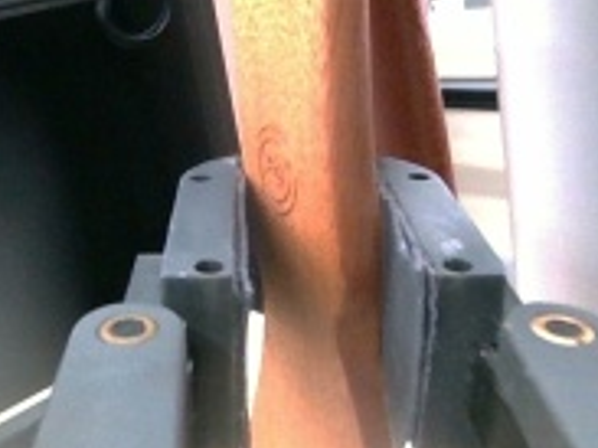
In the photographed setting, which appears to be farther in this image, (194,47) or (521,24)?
(194,47)

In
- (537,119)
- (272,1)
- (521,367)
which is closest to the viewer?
(521,367)

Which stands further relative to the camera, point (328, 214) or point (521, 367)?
point (328, 214)

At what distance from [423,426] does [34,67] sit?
150.4 cm

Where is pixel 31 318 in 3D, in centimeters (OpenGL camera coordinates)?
(-58.7, -20.6, -152.9)

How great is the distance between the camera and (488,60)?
54.58 inches

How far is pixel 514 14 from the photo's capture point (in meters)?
0.112

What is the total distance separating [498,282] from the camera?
0.084m

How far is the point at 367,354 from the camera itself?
108 millimetres

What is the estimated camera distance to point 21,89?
56.07 inches

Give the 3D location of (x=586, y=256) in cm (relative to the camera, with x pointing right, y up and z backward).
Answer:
(4.7, -0.5, -12.1)

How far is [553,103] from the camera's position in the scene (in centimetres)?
11.4

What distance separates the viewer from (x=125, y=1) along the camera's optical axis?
61.19 inches

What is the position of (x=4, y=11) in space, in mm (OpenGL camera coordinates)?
(-587, 423, -1346)

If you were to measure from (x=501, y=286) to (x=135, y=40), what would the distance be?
1622mm

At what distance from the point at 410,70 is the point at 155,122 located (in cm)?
159.0

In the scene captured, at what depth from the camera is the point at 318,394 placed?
11.4 cm

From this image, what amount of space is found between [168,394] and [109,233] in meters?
1.625

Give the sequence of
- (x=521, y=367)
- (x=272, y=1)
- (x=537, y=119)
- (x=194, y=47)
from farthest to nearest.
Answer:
(x=194, y=47)
(x=537, y=119)
(x=272, y=1)
(x=521, y=367)

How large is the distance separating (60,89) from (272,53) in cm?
150.5

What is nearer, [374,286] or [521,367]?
[521,367]

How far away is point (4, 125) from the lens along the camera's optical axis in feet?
4.630
